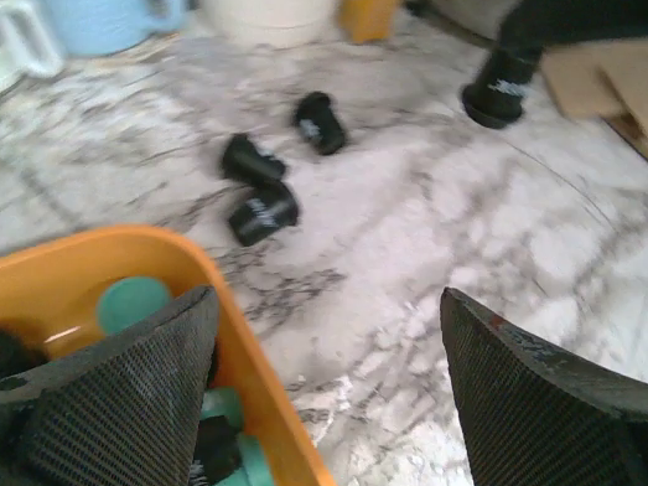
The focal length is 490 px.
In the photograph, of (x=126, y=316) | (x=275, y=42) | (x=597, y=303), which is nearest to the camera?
(x=126, y=316)

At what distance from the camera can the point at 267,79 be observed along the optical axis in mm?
422

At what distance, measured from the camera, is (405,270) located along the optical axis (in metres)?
0.331

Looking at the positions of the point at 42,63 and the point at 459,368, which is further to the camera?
the point at 42,63

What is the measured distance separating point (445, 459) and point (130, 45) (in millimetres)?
390

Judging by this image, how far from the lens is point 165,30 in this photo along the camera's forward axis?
15.69 inches

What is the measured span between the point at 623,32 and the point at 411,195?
0.646 ft

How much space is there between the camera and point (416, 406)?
0.280 m

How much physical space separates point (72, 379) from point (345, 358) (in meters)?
0.223

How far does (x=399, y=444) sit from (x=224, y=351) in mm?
109

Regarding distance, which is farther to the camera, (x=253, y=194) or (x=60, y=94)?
(x=60, y=94)

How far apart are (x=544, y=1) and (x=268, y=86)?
0.260m

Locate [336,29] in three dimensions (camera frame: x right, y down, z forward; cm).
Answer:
(1.2, -21.2, 47.8)

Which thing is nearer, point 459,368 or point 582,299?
point 459,368

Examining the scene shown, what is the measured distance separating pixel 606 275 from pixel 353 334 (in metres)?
0.201

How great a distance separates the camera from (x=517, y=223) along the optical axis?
370 millimetres

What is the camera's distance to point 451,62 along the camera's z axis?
47.8 cm

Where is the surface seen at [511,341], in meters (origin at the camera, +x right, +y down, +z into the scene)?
(0.038, 0.020, 0.098)

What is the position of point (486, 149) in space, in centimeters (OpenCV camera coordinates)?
(14.0, -8.0, 41.3)

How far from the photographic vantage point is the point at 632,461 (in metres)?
0.054

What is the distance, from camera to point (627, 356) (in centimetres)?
31.8

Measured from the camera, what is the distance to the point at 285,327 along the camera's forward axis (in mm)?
296

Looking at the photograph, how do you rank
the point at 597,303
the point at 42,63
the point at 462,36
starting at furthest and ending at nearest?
the point at 462,36 → the point at 42,63 → the point at 597,303
